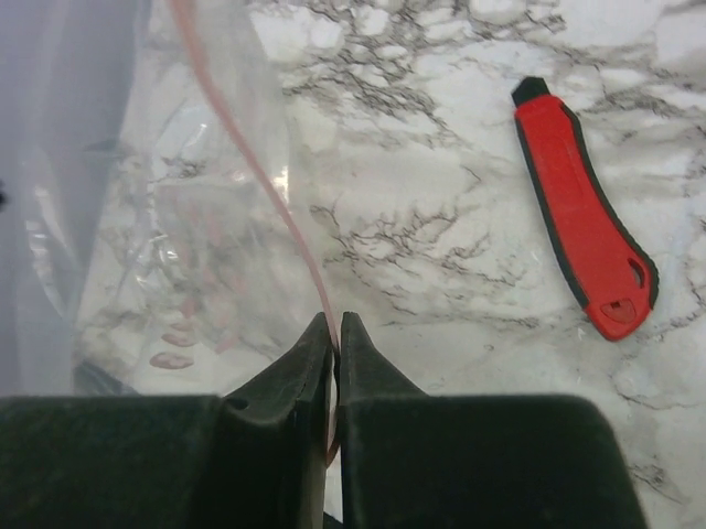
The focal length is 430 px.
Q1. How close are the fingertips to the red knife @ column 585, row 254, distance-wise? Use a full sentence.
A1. The Euclidean distance from the gripper fingertips to the red knife @ column 585, row 254 is 15cm.

